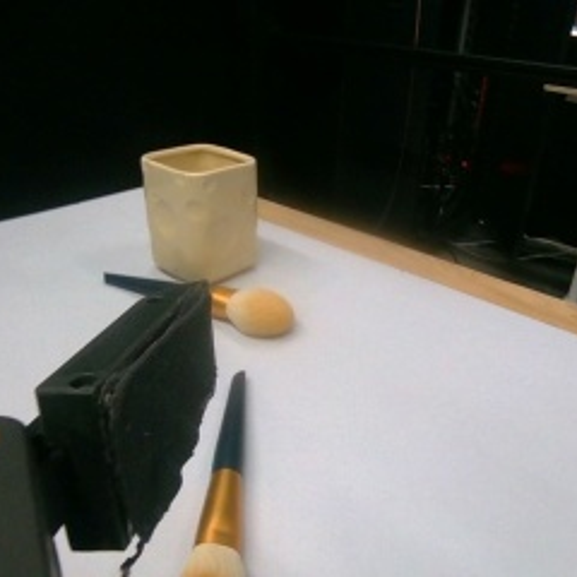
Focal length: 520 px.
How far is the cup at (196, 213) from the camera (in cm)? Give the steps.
True span: about 9.6 cm
Opposite edges: (147, 213), (256, 213)
Span in the image = 256 - 147 = 109 px
Depth = focal length * true span / span in the image = 520 * 9.6 / 109 = 45.8 cm
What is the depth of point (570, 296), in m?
1.775
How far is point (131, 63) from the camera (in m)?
1.118
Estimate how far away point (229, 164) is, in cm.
50.2
